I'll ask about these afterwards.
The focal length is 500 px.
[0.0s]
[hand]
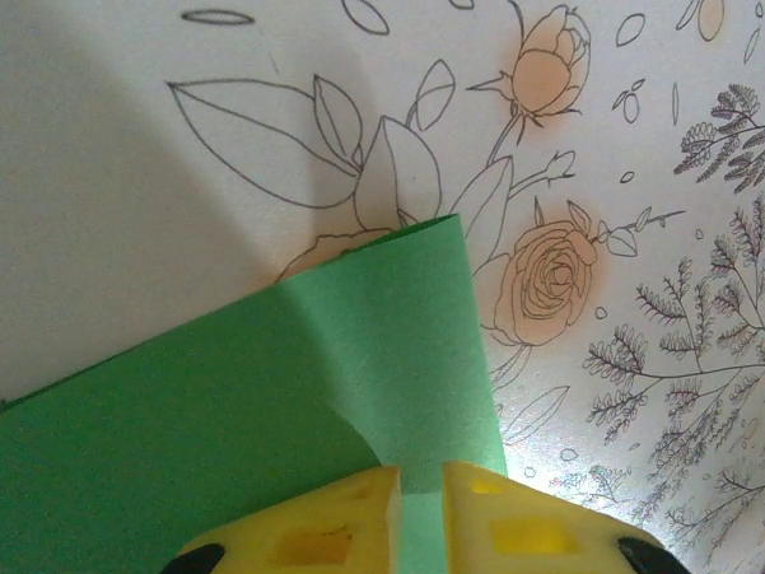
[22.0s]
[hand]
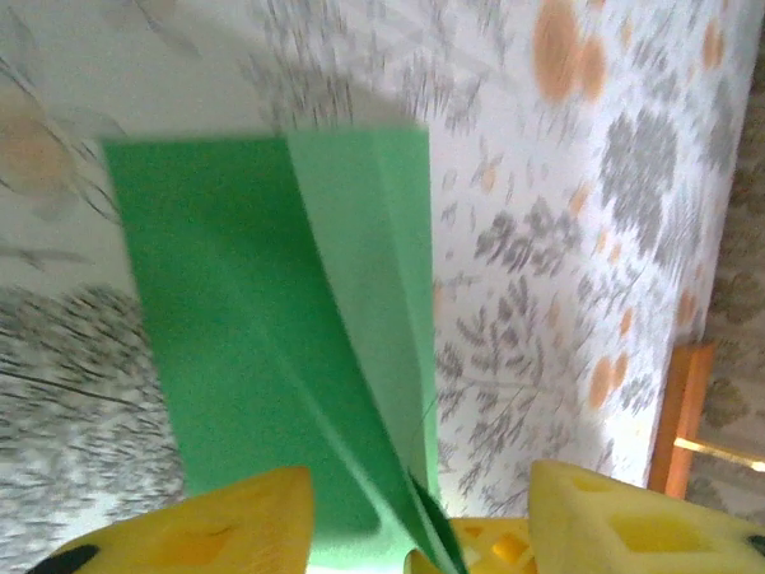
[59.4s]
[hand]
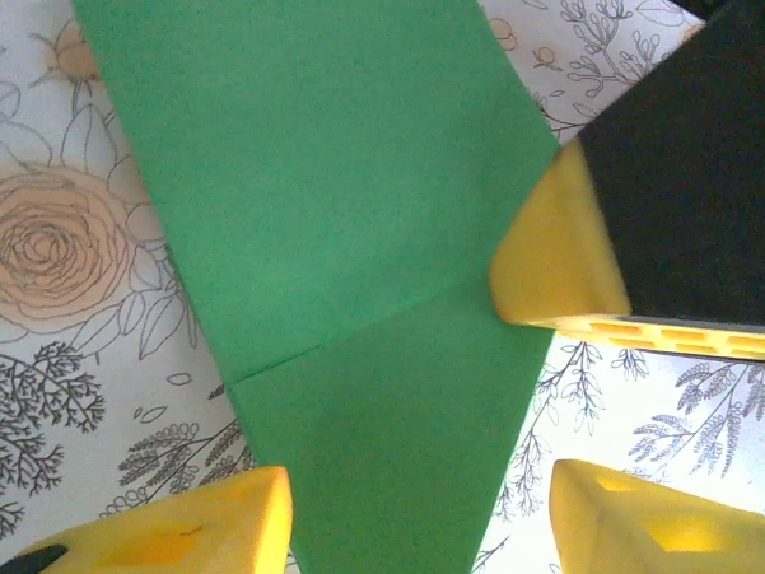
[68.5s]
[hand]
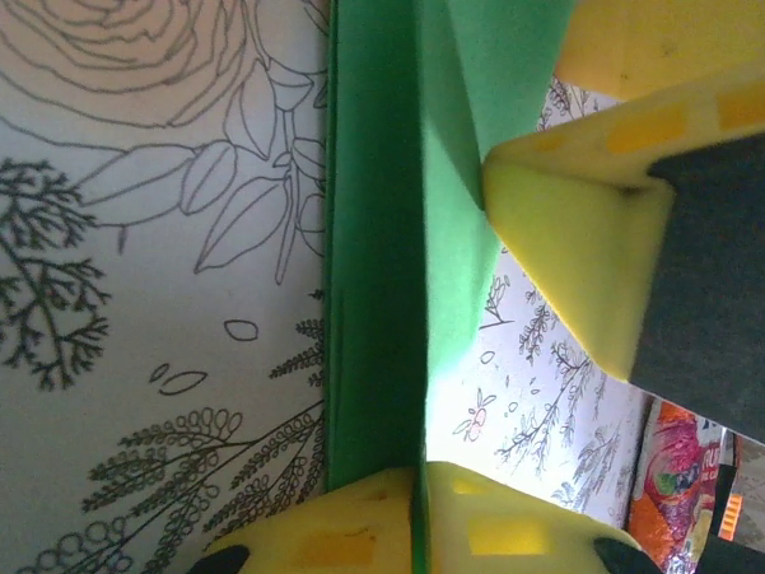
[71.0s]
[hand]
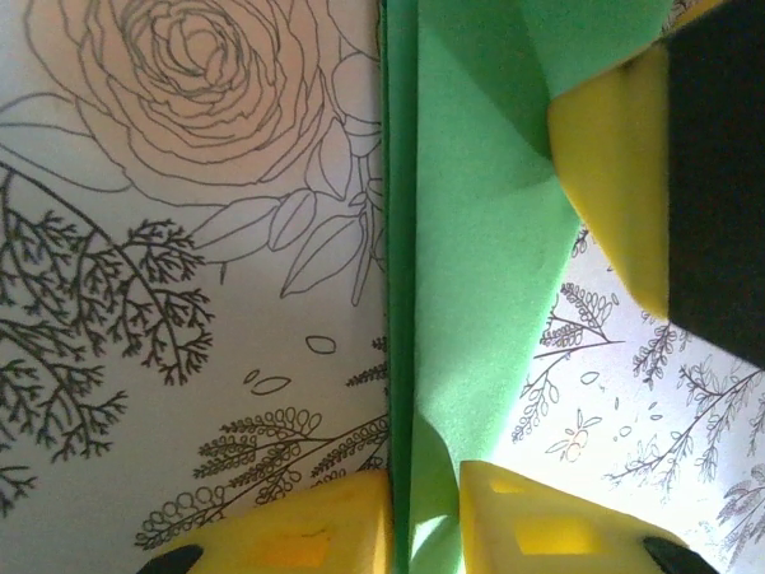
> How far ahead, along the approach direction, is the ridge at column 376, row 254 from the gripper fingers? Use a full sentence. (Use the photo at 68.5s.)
Moving straight along its axis, the tool tip reaches the level of the ridge at column 376, row 254 after 11 mm.
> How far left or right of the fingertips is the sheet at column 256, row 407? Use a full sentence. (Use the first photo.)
Seen from the wrist camera, the sheet at column 256, row 407 is offset from the fingertips by 25 mm left.
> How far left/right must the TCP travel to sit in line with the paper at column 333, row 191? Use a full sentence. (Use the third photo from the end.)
To be in line with the paper at column 333, row 191, the fingertips should slide 24 mm left.
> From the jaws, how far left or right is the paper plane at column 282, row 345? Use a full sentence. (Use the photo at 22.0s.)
Laterally, the paper plane at column 282, row 345 lies away from the gripper tips by 38 mm left.
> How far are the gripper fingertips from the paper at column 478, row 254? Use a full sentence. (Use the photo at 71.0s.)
The paper at column 478, row 254 lies roughly 45 mm from the fingertips.
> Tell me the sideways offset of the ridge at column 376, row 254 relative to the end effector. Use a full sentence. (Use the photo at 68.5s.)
The side-to-side move that centers the gripper on the ridge at column 376, row 254 is 8 mm left.
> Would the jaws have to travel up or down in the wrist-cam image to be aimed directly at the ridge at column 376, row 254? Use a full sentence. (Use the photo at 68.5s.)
Per the wrist feed, pointing the jaws at the ridge at column 376, row 254 needs a move up.
